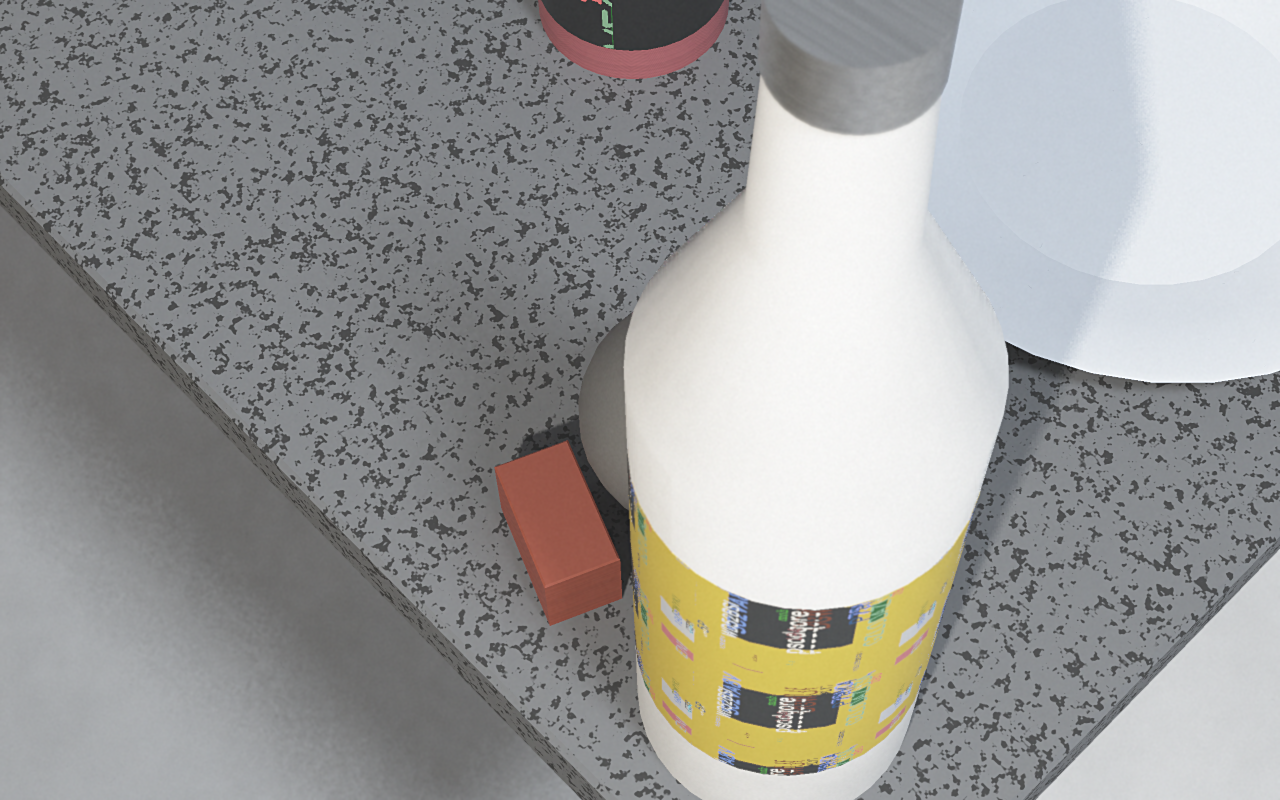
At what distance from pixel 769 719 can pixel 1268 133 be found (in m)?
0.286

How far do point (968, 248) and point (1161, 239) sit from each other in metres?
0.062

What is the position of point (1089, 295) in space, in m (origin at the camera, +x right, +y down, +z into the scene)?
(0.135, -0.031, 0.622)

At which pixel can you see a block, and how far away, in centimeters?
(559,532), 56.6 centimeters

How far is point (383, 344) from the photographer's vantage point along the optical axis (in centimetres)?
62.7

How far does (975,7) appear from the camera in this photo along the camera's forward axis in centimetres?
67.3

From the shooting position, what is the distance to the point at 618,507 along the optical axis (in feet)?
1.971

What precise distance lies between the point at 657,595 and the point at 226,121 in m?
0.280

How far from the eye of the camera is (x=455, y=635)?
1.912 ft

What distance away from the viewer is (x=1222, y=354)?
60.2 centimetres

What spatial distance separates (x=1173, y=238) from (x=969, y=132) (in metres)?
0.072

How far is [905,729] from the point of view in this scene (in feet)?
1.807

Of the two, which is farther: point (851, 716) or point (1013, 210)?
point (1013, 210)

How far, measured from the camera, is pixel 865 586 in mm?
417

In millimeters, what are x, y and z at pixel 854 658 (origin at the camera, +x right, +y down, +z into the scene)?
(47, 57, 453)

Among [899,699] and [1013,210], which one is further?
[1013,210]

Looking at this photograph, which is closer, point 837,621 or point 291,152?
point 837,621

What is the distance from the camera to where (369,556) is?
596mm
